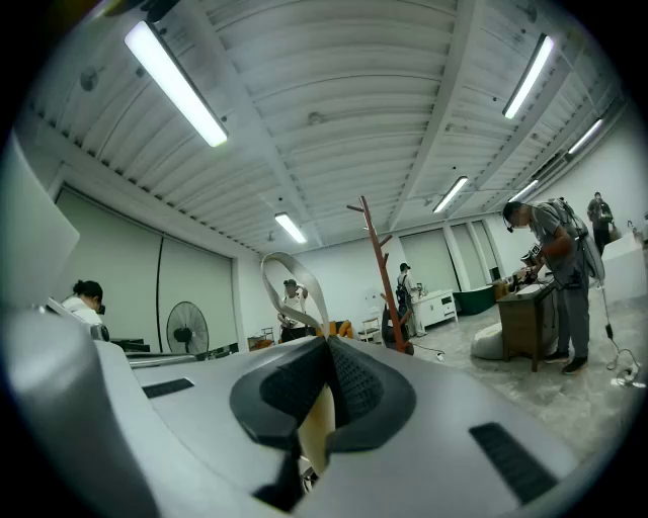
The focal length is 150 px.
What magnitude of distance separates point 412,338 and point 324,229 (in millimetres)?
3966

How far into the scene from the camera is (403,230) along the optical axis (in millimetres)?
4956

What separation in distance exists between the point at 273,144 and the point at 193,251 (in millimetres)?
3027

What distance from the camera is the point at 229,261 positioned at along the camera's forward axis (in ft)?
13.44

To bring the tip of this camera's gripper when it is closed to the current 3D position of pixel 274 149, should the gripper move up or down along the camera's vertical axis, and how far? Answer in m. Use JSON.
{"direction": "up", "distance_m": 1.525}

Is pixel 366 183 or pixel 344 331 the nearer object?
pixel 366 183

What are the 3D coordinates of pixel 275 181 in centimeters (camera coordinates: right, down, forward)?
(-86.4, -133.5, 238.3)

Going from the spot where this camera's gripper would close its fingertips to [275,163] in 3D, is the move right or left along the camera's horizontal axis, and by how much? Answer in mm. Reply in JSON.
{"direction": "left", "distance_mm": 687}

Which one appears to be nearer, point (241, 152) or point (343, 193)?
point (241, 152)

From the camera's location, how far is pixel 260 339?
397.4cm

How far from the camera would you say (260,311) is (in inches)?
183.92

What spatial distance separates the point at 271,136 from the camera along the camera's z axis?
62.23 inches

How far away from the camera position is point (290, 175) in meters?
2.29

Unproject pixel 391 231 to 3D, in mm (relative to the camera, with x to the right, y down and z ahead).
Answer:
(2119, -934, 4756)

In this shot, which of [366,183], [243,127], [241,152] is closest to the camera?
[243,127]

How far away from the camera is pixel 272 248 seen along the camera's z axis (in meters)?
5.11

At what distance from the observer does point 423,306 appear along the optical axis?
3863 millimetres

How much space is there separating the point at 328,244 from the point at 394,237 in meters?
2.27

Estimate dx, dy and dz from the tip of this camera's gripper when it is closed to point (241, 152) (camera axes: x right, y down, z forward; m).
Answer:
(-1.148, -1.514, 1.567)

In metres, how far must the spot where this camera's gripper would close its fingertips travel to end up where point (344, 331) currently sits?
4.41

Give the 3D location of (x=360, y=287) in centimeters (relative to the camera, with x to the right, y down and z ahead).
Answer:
(109.6, 90.0, 477.4)

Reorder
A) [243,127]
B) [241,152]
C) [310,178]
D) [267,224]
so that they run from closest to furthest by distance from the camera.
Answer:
1. [243,127]
2. [241,152]
3. [310,178]
4. [267,224]

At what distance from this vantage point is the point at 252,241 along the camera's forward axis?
14.013 ft

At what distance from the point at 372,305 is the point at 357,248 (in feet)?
6.23

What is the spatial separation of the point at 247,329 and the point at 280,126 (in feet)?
15.32

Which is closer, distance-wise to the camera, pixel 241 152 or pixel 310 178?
pixel 241 152

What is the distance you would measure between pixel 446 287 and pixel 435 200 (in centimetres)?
295.0
